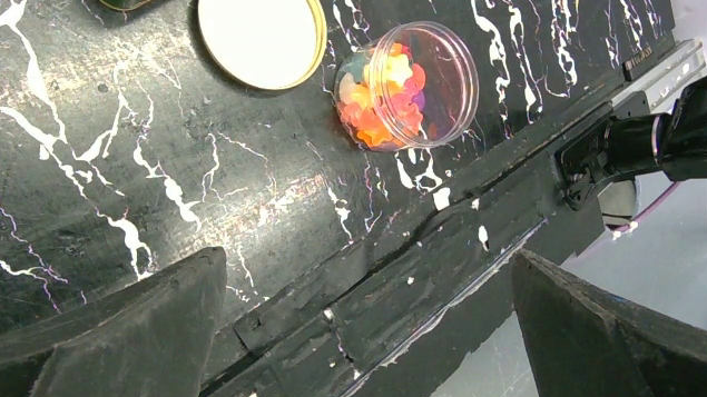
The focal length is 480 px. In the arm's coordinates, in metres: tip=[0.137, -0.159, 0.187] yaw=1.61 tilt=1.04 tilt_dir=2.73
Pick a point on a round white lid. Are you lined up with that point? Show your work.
Round white lid: pixel (263, 26)
Spot straight below the gripper: (197, 231)
Gap right in the image ≈ 0.039 m
Gap up in the image ≈ 0.132 m
Image right, in the arm's axes = (cos(yaw), sin(yaw)) = (cos(1.61), sin(1.61)) = (-0.039, 0.999)
Image up, in the arm's axes = (-sin(yaw), cos(yaw)) = (-0.999, -0.039)
Move = gap right × image right + gap up × image up = 0.039 × (-0.039, 0.999) + 0.132 × (-0.999, -0.039) = (-0.133, 0.034) m
Target = tip + move = (0.137, -0.159) + (-0.133, 0.034) = (0.004, -0.125) m
Length of the move = √((-0.133)² + 0.034²) = 0.137 m
Lined up (within 0.02 m)? 0.137 ≥ 0.02, so no
